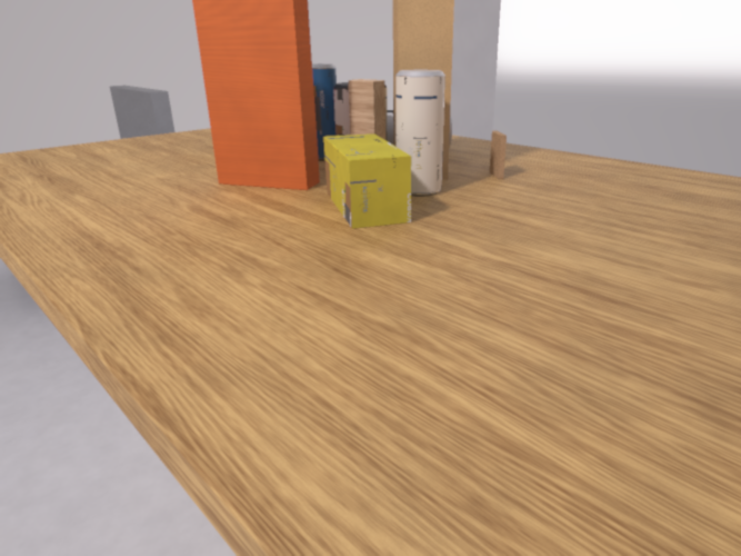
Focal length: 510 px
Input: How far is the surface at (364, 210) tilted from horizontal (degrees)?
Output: 90
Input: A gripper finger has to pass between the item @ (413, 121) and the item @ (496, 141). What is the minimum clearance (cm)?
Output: 9.1
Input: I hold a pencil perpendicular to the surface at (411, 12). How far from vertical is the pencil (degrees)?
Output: 90
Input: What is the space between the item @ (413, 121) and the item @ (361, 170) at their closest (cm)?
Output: 2.0
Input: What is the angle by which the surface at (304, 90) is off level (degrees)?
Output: 89
